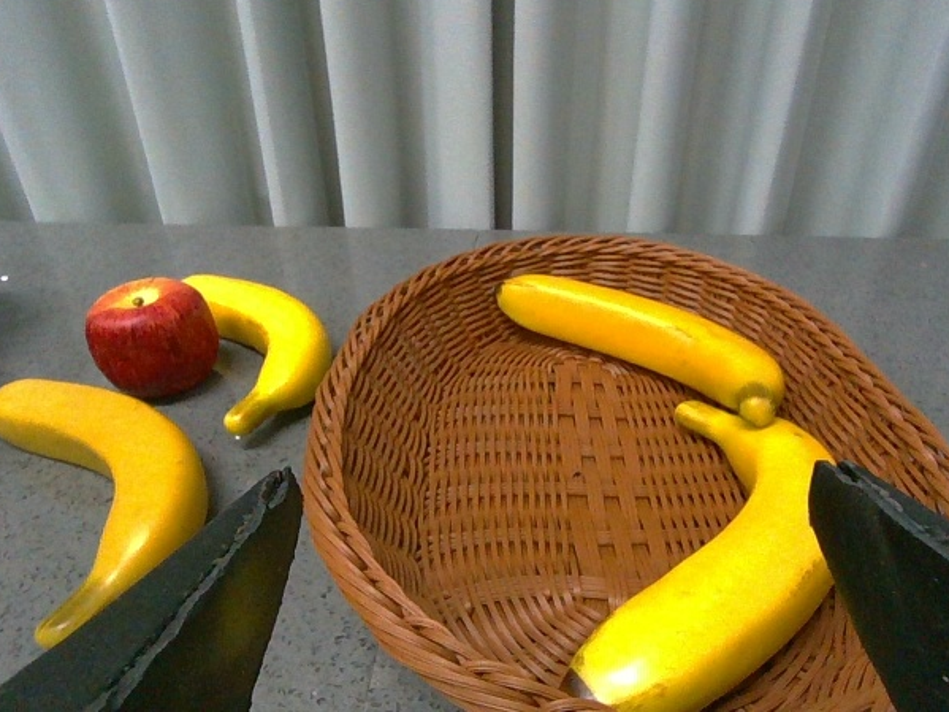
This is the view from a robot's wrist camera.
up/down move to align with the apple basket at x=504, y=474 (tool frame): 14 centimeters down
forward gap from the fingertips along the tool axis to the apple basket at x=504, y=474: 16 centimeters
